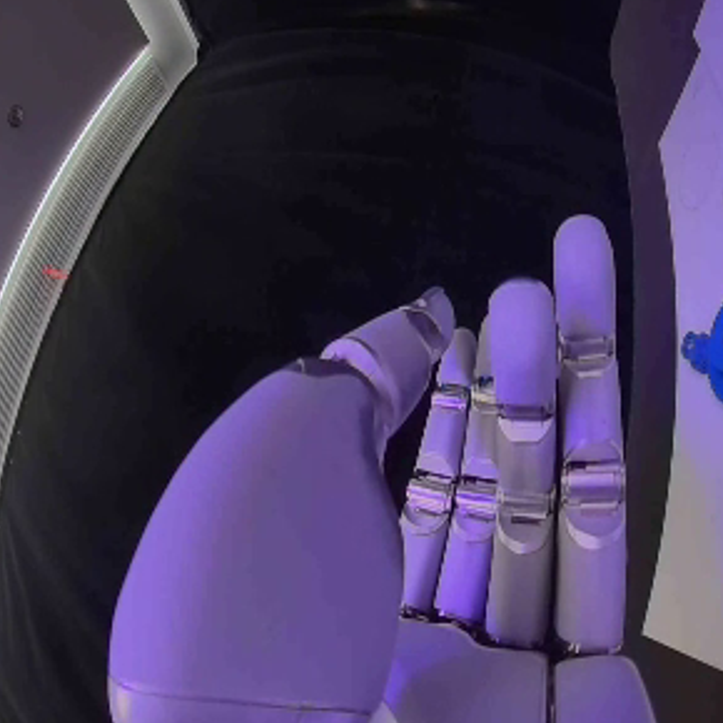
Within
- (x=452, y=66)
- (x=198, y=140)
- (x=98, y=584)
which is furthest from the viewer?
(x=198, y=140)

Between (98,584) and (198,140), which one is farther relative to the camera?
(198,140)

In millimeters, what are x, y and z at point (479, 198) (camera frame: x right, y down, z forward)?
(270, -308, 733)

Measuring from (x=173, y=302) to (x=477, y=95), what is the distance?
972mm

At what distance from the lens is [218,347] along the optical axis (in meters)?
0.789

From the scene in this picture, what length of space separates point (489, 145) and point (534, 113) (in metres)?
0.182

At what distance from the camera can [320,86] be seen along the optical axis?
3.278 feet

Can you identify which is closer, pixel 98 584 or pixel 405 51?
pixel 98 584

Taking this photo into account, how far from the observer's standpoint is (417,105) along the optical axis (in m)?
0.867

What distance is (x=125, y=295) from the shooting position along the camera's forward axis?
0.956m

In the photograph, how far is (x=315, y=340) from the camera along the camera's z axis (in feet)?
2.370

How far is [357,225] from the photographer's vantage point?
0.787 m

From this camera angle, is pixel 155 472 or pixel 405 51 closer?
pixel 155 472

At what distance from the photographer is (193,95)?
1.248 meters

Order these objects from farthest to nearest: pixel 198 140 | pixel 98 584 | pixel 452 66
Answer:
pixel 198 140, pixel 452 66, pixel 98 584

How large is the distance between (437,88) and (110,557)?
1.395m

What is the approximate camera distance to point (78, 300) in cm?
104.4

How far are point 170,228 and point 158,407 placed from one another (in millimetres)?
494

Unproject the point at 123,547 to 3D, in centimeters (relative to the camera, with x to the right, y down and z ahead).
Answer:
(-63.6, 37.1, 70.5)

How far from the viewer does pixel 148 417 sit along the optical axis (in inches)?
31.15

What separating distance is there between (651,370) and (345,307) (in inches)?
22.88

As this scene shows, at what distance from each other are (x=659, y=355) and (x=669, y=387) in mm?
31

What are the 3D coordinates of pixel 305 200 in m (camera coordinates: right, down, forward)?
(-0.145, -0.339, 0.853)
